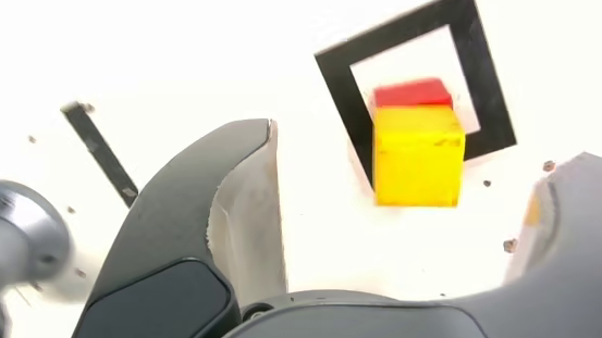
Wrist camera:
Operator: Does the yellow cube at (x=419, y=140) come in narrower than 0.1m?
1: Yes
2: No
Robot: 1
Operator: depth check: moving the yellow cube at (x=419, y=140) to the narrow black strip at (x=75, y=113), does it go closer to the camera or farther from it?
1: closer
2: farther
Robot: 2
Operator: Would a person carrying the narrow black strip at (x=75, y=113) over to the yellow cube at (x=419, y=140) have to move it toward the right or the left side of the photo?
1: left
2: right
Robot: 2
